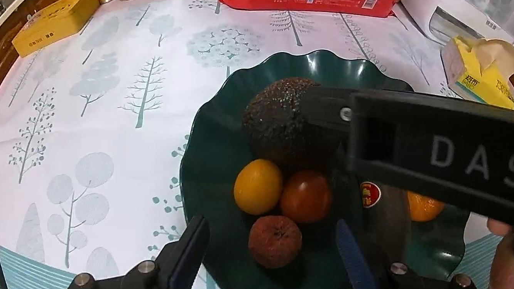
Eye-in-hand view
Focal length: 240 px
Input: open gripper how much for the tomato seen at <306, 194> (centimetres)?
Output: 3.2
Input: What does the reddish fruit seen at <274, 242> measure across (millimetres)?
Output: 31
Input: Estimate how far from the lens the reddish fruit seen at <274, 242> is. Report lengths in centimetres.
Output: 12.9
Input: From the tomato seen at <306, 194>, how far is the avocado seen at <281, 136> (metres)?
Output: 0.038
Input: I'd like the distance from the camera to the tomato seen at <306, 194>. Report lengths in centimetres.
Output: 14.2
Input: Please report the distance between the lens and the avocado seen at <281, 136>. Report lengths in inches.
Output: 5.4
